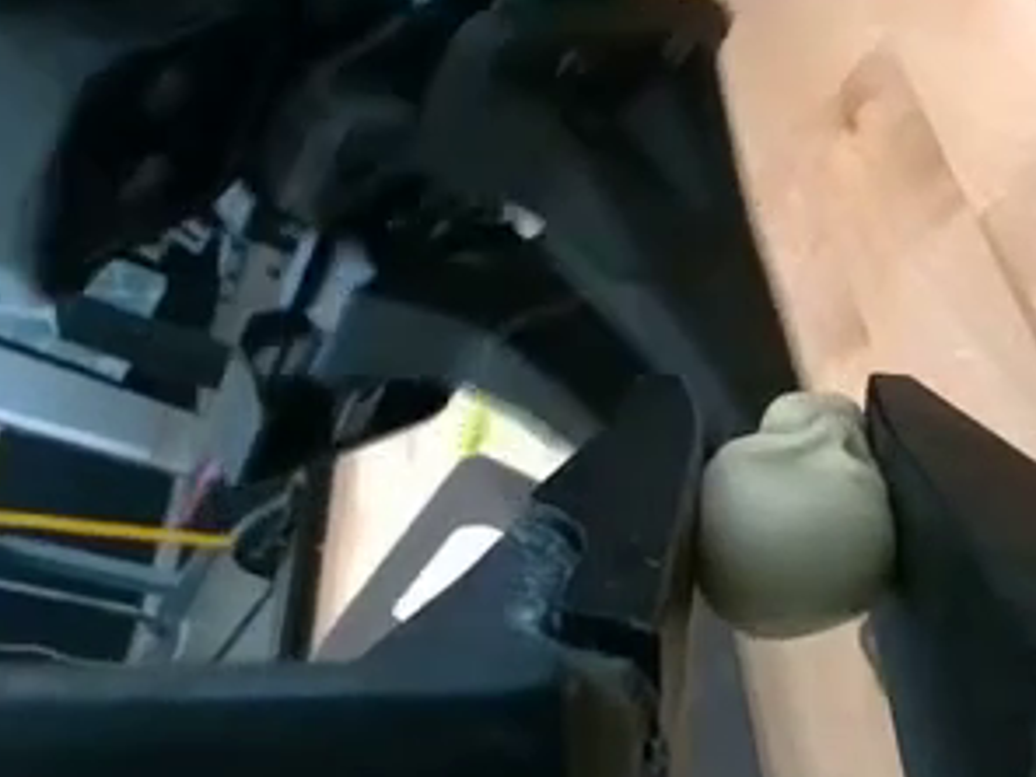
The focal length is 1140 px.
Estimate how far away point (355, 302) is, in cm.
19.1
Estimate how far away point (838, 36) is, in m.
0.412
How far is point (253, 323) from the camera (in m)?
0.213
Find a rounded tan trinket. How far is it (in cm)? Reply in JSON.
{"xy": [785, 533], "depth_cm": 8.5}
